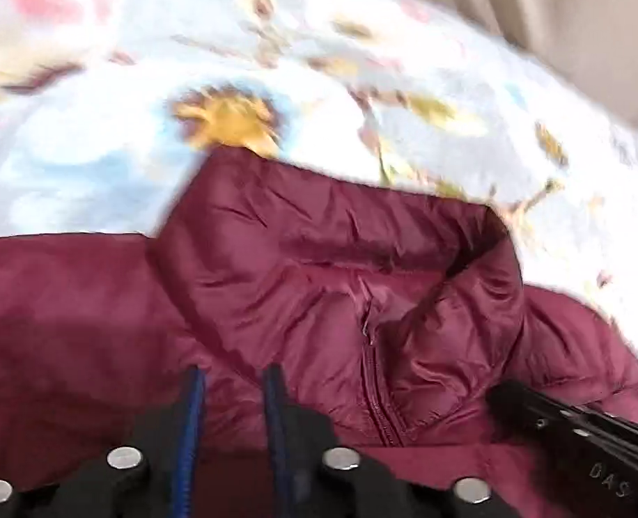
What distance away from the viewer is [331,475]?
7.4 cm

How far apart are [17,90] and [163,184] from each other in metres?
0.12

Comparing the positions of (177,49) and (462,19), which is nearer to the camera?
(177,49)

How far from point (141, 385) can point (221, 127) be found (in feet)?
0.54

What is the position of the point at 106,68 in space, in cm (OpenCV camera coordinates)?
(-13.6, -13.0, 24.0)

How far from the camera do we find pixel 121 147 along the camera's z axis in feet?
0.70

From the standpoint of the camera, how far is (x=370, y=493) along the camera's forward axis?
68 mm

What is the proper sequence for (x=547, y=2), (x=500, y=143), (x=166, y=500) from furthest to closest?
(x=547, y=2) → (x=500, y=143) → (x=166, y=500)

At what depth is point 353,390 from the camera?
0.582 ft

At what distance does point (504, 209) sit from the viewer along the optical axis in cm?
31.6

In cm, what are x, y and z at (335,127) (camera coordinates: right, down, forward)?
(1.3, -8.8, 27.9)

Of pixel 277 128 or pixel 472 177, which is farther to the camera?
pixel 472 177

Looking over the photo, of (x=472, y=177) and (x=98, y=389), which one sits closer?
(x=98, y=389)

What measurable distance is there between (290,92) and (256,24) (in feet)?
0.36

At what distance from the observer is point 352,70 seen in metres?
0.31

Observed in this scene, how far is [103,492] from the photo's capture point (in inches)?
2.33

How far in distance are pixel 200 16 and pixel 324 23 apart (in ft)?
0.37

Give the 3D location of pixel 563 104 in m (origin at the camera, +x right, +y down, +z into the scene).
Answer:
(0.355, -0.212, 0.506)

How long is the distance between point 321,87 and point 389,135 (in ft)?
0.19

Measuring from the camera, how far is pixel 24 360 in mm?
128

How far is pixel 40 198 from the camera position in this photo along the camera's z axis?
181 millimetres

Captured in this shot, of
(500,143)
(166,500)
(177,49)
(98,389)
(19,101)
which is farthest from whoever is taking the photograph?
(500,143)

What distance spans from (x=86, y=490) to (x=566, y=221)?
409 mm
